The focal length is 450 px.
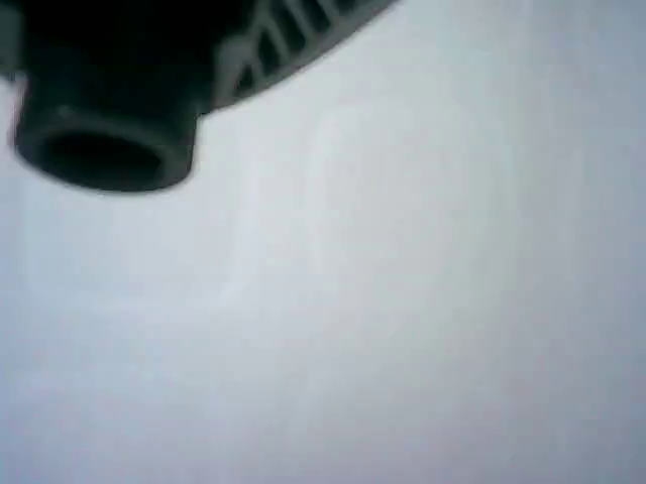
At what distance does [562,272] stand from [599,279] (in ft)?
0.074

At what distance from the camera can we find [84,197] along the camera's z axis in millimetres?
254

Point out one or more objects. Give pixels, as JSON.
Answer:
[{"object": "black sleeve", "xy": [102, 146]}]

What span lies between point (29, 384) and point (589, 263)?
0.332 meters

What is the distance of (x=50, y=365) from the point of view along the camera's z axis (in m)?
0.261

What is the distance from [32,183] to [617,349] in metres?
0.350

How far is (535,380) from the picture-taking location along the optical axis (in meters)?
0.273

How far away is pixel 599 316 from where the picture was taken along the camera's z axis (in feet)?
0.889

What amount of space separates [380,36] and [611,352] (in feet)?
0.752

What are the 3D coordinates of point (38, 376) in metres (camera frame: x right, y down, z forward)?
(-0.169, 0.077, 0.261)

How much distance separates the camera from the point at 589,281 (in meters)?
0.269

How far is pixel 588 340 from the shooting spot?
0.893 feet

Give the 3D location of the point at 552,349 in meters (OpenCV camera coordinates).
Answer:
(0.130, 0.064, 0.272)

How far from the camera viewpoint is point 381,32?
25.3 cm

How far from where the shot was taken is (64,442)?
0.264 meters
